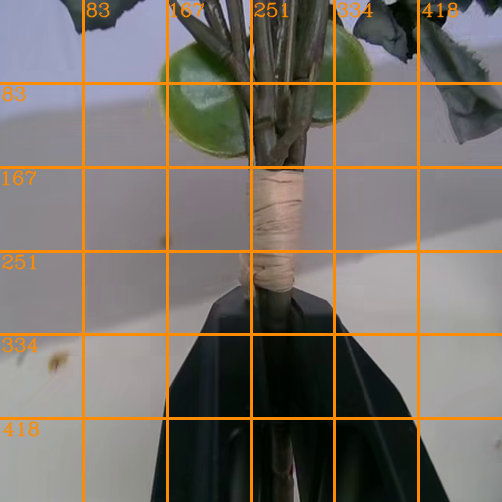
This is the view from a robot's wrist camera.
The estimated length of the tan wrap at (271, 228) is 2.3 centimeters.
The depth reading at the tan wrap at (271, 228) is 8.5 centimeters.
